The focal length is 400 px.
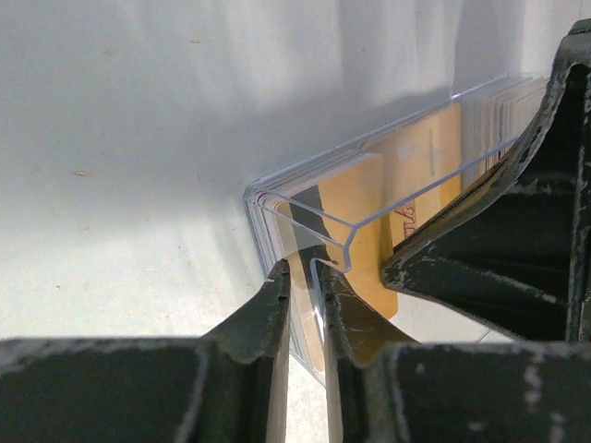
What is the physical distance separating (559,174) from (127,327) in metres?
0.151

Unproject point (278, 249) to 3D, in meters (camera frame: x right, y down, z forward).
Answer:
(-0.007, 0.011, 0.157)

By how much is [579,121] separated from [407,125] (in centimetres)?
9.4

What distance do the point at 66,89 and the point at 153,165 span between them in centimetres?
3.3

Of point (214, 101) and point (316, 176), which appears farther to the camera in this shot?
point (316, 176)

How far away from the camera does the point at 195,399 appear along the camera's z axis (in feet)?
0.113

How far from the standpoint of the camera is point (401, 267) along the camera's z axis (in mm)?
176

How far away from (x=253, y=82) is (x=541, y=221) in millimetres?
110

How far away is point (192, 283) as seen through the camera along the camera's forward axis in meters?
0.156

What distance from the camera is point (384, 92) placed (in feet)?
0.610

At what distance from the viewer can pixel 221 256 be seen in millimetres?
160

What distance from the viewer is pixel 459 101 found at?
8.35 inches

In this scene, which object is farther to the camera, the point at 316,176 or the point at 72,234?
the point at 316,176

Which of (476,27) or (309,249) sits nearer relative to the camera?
(309,249)

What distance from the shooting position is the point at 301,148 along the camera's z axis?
16.8cm

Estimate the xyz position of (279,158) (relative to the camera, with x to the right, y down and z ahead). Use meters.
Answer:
(-0.006, -0.026, 0.163)

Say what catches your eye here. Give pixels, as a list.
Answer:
- clear tray (307, 209)

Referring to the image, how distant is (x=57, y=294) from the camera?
0.423 feet
